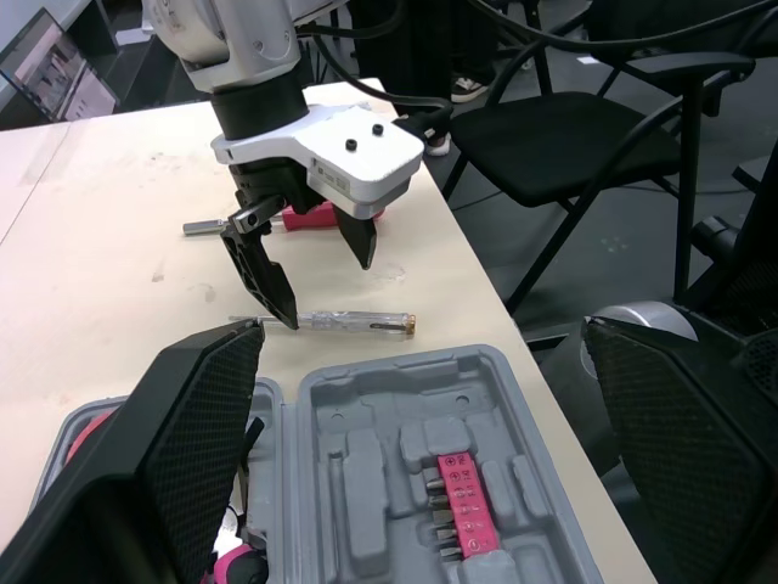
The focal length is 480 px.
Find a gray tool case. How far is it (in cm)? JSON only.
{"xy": [342, 459], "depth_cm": 23.2}
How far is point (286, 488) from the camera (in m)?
0.223
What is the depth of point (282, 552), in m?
0.202
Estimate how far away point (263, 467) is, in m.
0.232
